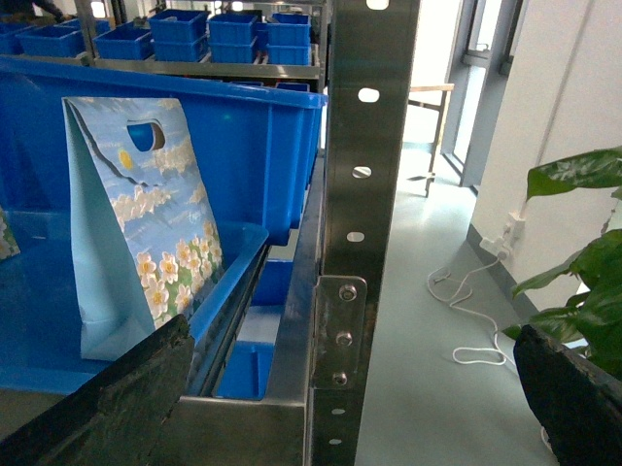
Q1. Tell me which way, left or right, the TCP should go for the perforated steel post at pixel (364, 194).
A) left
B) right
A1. B

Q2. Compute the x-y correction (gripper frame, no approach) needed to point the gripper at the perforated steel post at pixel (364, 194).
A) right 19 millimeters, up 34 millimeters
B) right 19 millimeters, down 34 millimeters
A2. B

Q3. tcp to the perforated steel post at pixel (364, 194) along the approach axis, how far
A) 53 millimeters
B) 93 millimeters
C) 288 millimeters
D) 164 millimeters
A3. D

